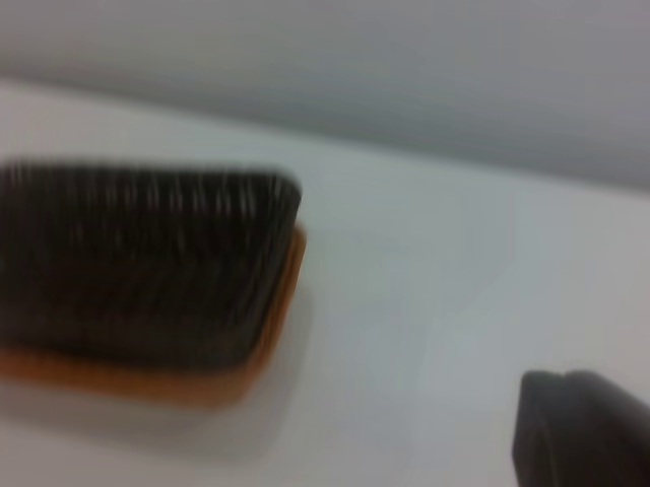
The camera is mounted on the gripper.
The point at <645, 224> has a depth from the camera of 61.4 centimeters.
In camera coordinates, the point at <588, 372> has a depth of 49.8 centimeters.
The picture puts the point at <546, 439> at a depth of 10.6 centimeters.
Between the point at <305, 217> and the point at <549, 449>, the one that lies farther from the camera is the point at <305, 217>.
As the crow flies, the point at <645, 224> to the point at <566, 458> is 59.4 centimeters.
